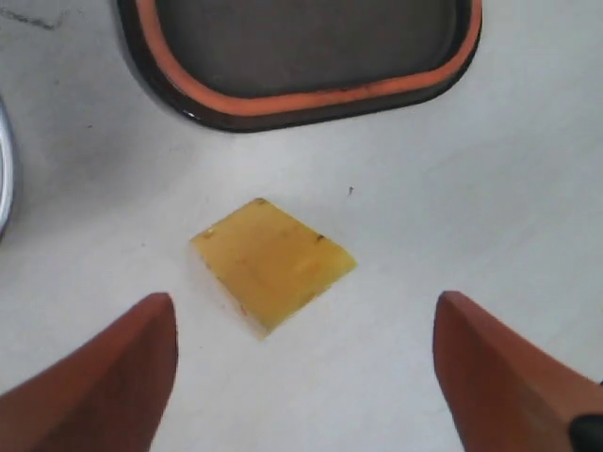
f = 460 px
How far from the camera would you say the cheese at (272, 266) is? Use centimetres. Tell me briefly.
About 14.1 centimeters from the camera.
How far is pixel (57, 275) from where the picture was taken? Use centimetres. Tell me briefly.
Roughly 16.4 centimeters from the viewpoint.
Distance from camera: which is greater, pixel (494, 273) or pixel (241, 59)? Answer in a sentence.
Pixel (494, 273), it's more distant.
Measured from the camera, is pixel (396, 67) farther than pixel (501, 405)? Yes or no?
Yes
